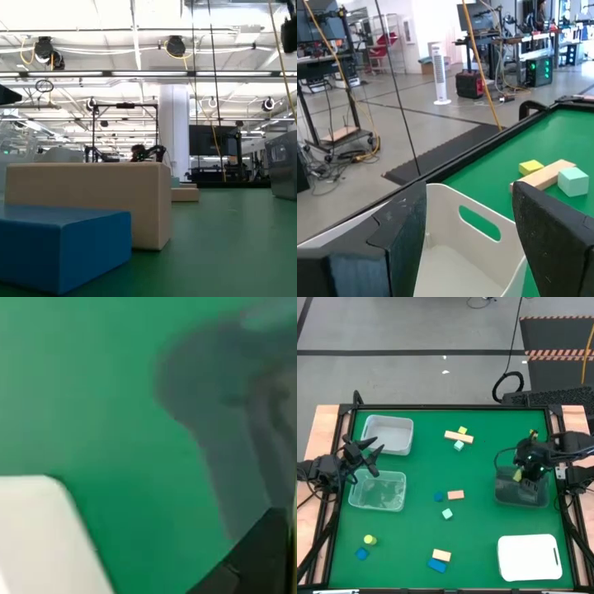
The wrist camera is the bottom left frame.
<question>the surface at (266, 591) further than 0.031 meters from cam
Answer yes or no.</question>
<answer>Yes</answer>
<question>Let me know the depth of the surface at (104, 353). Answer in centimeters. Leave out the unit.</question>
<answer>28.9</answer>
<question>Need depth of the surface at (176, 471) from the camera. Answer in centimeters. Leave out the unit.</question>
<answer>27.1</answer>
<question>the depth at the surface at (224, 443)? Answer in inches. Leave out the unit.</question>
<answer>9.9</answer>
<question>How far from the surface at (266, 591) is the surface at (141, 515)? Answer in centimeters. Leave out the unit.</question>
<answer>22.7</answer>
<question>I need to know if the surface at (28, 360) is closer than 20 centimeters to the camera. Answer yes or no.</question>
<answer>No</answer>
